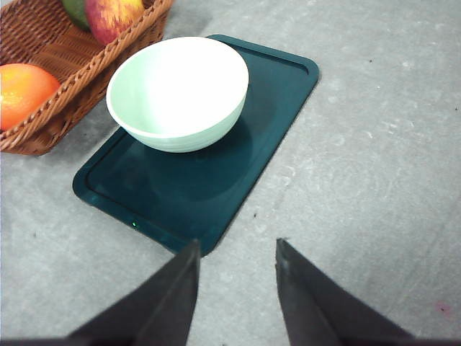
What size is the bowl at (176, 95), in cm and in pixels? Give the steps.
True size ≈ 12.9 cm
Opposite edges: (106, 94), (245, 94)
Size in the image = 245 - 106 = 139 px
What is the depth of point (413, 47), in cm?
39.1
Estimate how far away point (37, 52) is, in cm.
43.6
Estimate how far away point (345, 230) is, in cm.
27.9
